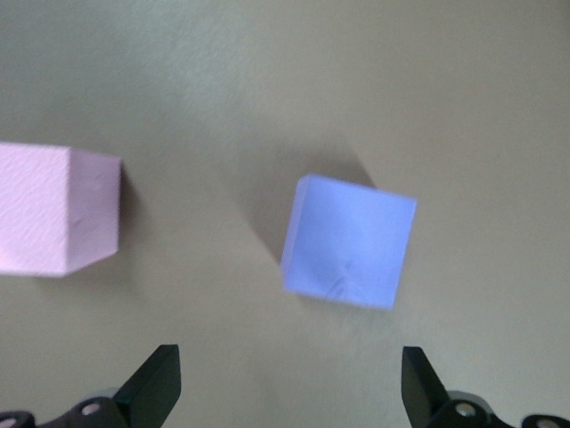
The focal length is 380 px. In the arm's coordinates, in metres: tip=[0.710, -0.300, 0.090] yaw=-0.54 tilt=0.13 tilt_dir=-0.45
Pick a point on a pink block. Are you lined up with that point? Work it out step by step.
Pink block: at (59, 191)
Spot straight below the gripper: (281, 306)
Error right in the picture ≈ -0.105 m
Error up in the picture ≈ 0.079 m
Picture right, in the arm's axes = (cos(yaw), sin(yaw)) = (cos(-0.54), sin(-0.54)) = (0.858, -0.514)
Picture up, in the arm's axes = (-sin(yaw), cos(yaw)) = (0.514, 0.858)
Move = error right × picture right + error up × picture up = -0.105 × (0.858, -0.514) + 0.079 × (0.514, 0.858) = (-0.049, 0.122) m
Goal = tip + move = (0.710, -0.300) + (-0.049, 0.122) = (0.661, -0.178) m
Length of the move = √((-0.049)² + 0.122²) = 0.131 m
Lined up (within 0.02 m)? 0.131 ≥ 0.02, so no
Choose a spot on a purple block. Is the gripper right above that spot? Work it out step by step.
Purple block: at (348, 230)
Spot straight below the gripper: (281, 306)
Error right in the picture ≈ 0.033 m
Error up in the picture ≈ 0.057 m
Picture right, in the arm's axes = (cos(yaw), sin(yaw)) = (cos(-0.54), sin(-0.54)) = (0.858, -0.514)
Picture up, in the arm's axes = (-sin(yaw), cos(yaw)) = (0.514, 0.858)
Move = error right × picture right + error up × picture up = 0.033 × (0.858, -0.514) + 0.057 × (0.514, 0.858) = (0.058, 0.032) m
Goal = tip + move = (0.710, -0.300) + (0.058, 0.032) = (0.768, -0.268) m
Length of the move = √(0.058² + 0.032²) = 0.066 m
Lined up (within 0.02 m)? 0.066 ≥ 0.02, so no
